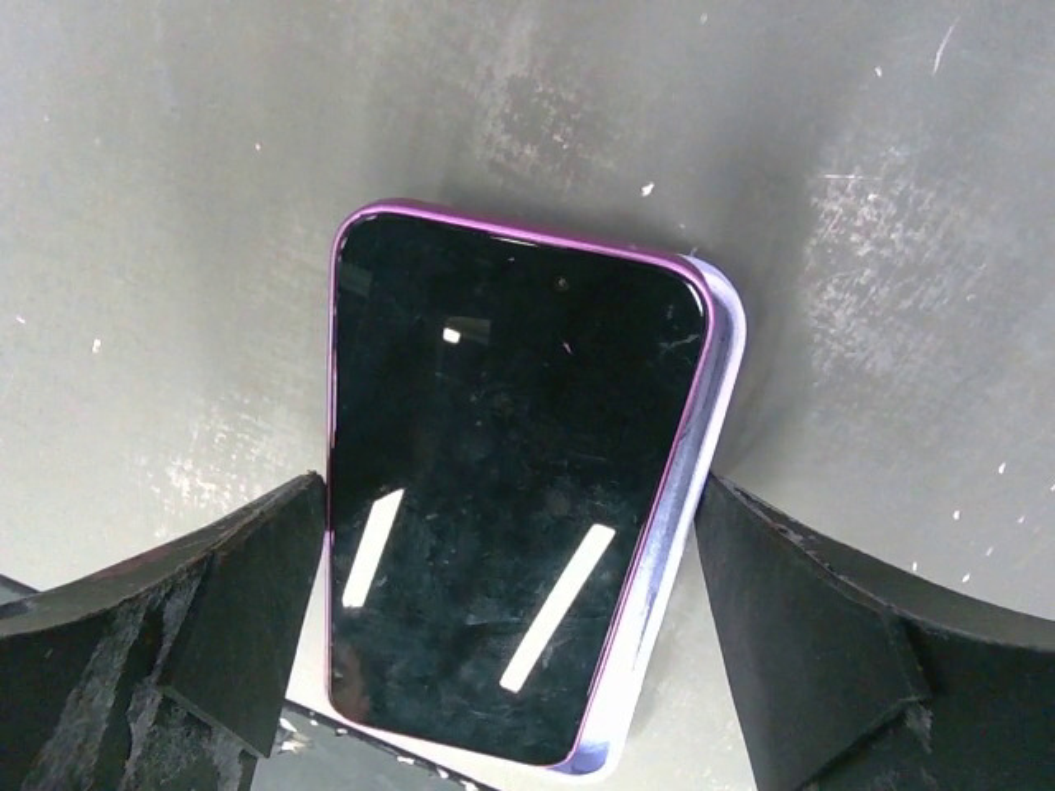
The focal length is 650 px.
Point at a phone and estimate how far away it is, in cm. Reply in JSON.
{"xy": [533, 383], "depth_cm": 12.2}
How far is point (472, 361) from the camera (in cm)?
12.2
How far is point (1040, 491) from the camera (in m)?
0.140
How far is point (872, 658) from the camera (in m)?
0.075
